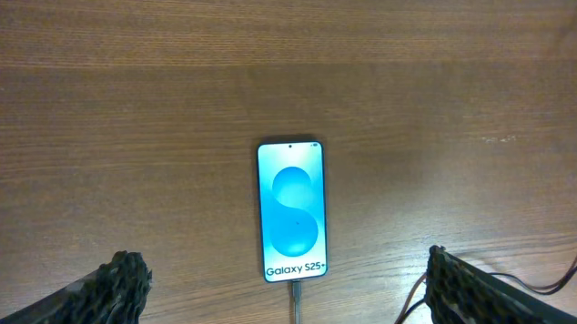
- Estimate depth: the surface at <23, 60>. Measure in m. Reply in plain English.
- It's roughly 0.280 metres from the lens.
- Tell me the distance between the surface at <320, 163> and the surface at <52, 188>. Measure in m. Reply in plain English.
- 0.276 metres or so.
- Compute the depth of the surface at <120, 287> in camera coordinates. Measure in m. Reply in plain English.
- Depth: 0.081 metres.
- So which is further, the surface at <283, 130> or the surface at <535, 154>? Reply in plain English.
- The surface at <535, 154>, by depth.
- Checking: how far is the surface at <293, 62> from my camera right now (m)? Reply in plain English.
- 0.331 metres.
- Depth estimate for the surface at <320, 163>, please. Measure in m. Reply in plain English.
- About 0.333 metres.
